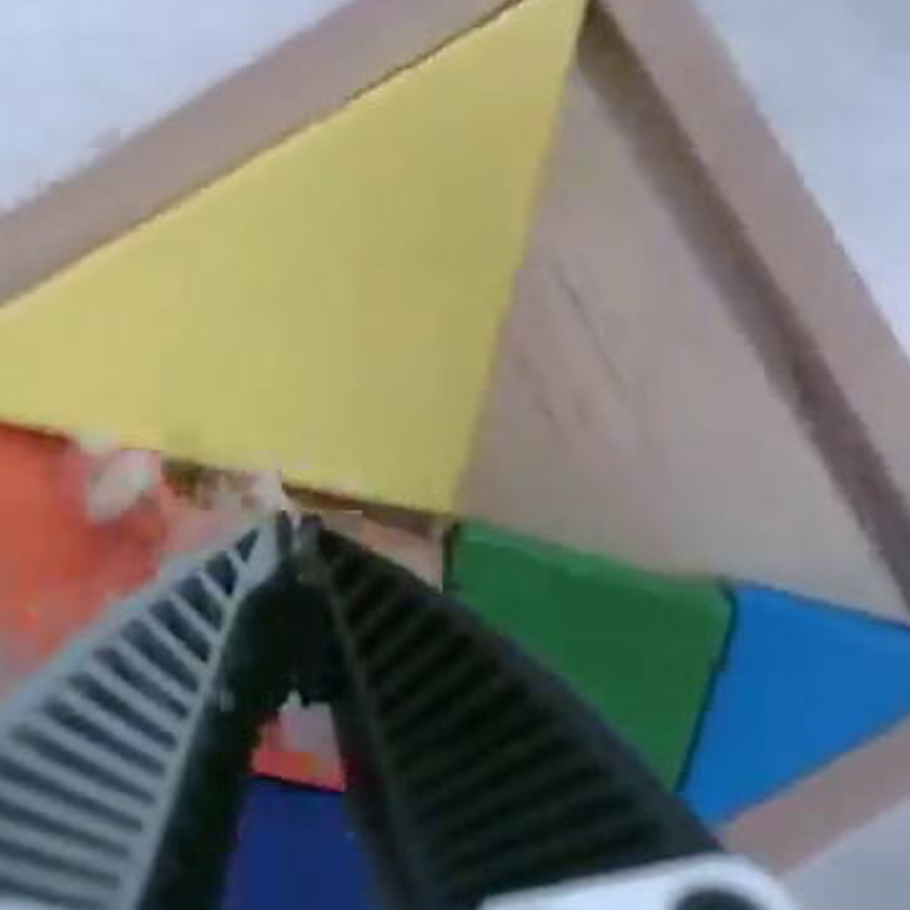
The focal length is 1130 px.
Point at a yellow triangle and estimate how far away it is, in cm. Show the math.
Position in the image: (297, 323)
Edges: (228, 177), (421, 506)
Size in pixels = sqrt((421 - 228)^2 + (506 - 177)^2) = 381 px
Real size ≈ 4.8 cm
Depth = focal length * real size / size in pixels = 1130 * 4.8 / 381 = 14.2 cm
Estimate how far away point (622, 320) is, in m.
0.15
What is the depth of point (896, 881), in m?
0.15
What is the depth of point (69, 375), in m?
0.14
